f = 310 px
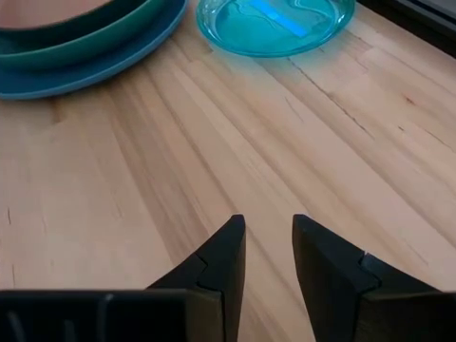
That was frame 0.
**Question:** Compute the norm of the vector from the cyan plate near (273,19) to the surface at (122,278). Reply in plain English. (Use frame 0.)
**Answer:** About 27.6 centimeters, straight-line.

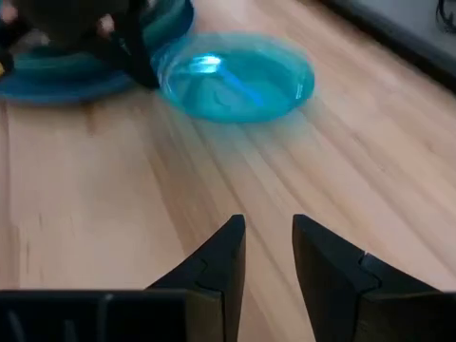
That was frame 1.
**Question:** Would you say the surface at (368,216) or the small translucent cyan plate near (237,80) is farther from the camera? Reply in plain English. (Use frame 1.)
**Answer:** The small translucent cyan plate near (237,80) is more distant.

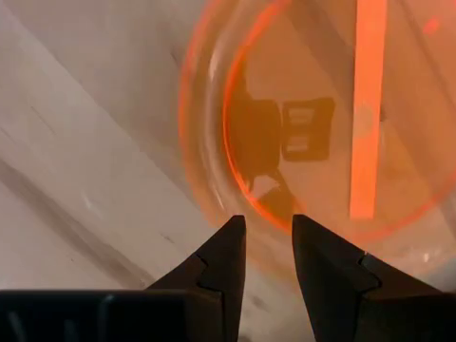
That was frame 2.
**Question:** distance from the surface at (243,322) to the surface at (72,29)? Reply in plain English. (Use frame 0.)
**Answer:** Best guess: 28.6 centimeters.

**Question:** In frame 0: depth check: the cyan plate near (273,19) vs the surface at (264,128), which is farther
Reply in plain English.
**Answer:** The cyan plate near (273,19) is further.

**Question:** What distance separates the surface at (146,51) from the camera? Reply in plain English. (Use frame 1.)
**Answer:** Around 24.6 centimeters.

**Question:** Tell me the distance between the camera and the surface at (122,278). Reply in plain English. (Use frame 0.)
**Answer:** About 19.3 centimeters from the camera.

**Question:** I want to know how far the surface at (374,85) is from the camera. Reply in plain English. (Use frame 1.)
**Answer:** It's 29.6 centimeters away.

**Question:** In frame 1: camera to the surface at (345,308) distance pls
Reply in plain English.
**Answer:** 6.6 centimeters.

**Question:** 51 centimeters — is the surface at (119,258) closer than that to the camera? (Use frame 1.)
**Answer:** Yes

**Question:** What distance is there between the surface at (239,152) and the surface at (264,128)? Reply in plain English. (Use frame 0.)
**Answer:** Estimated: 2.9 centimeters.

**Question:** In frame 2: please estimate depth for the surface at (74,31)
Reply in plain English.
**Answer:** Approximately 12.0 centimeters.

